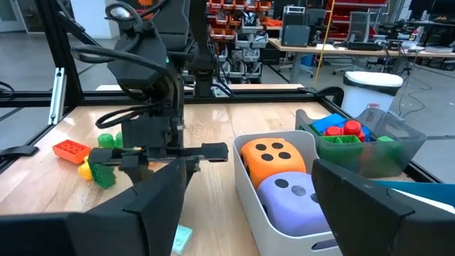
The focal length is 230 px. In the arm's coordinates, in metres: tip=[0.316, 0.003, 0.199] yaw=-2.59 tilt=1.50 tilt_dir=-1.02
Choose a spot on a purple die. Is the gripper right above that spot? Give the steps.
Purple die: at (286, 194)
Spot straight below the gripper: below the picture
Gap right in the picture ≈ 0.056 m
Gap up in the picture ≈ 0.110 m
Picture right, in the arm's axes = (cos(yaw), sin(yaw)) = (cos(-2.59), sin(-2.59)) = (-0.852, -0.524)
Picture up, in the arm's axes = (-sin(yaw), cos(yaw)) = (0.524, -0.852)
Move = gap right · picture right + gap up · picture up = 0.056 · (-0.852, -0.524) + 0.110 · (0.524, -0.852) = (0.010, -0.123) m
New position = tip + move = (0.316, 0.003) + (0.010, -0.123) = (0.326, -0.120) m
Distance to move = √(0.010² + (-0.123)²) = 0.123 m
Lined up (within 0.02 m)? 0.123 ≥ 0.02, so no
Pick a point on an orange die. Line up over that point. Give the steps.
Orange die: at (271, 156)
Spot straight below the gripper: below the picture
Gap right in the picture ≈ 0.050 m
Gap up in the picture ≈ 0.182 m
Picture right, in the arm's axes = (cos(yaw), sin(yaw)) = (cos(-2.59), sin(-2.59)) = (-0.852, -0.524)
Picture up, in the arm's axes = (-sin(yaw), cos(yaw)) = (0.524, -0.852)
Move = gap right · picture right + gap up · picture up = 0.050 · (-0.852, -0.524) + 0.182 · (0.524, -0.852) = (0.053, -0.181) m
New position = tip + move = (0.316, 0.003) + (0.053, -0.181) = (0.369, -0.178) m
Distance to move = √(0.053² + (-0.181)²) = 0.189 m
Lined up before the move (within 0.02 m)? 0.189 ≥ 0.02, so no
